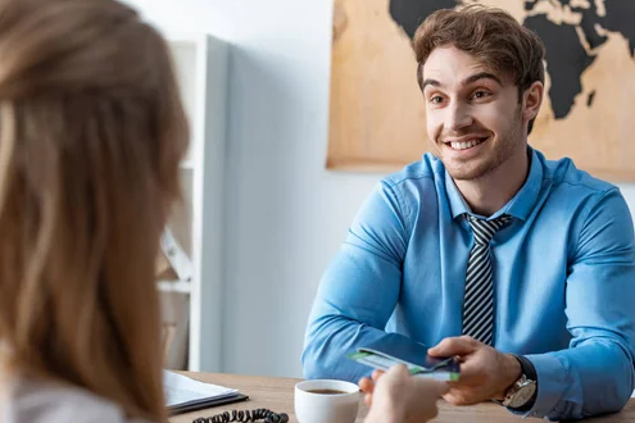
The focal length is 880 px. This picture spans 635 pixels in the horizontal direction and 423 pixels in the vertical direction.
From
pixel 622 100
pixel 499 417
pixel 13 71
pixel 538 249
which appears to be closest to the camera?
pixel 13 71

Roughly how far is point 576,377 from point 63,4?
1.12 meters

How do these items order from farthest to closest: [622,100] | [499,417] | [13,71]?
[622,100]
[499,417]
[13,71]

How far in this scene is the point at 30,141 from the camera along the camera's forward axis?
70cm

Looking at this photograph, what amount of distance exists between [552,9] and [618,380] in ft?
5.40

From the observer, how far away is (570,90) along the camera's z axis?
9.39ft

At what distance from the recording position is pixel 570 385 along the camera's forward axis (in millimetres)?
1479

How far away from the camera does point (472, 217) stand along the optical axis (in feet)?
6.37

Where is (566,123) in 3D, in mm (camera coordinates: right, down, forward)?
(821, -290, 2868)

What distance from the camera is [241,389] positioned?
5.26 feet

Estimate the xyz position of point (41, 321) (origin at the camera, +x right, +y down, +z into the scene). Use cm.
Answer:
(-22, 9, 72)

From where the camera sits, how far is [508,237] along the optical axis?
6.32ft

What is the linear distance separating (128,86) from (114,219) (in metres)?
0.11

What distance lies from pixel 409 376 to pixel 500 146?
3.17 feet

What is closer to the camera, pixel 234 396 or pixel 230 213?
pixel 234 396

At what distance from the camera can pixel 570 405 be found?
1470 millimetres

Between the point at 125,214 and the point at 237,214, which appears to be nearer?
the point at 125,214

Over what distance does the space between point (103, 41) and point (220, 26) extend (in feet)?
8.09

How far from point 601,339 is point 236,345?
173 cm

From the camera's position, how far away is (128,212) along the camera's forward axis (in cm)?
75

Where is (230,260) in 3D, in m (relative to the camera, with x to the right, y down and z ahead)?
(-0.31, 0.18, 3.15)

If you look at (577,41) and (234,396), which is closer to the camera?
(234,396)

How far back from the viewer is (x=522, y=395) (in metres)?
1.46
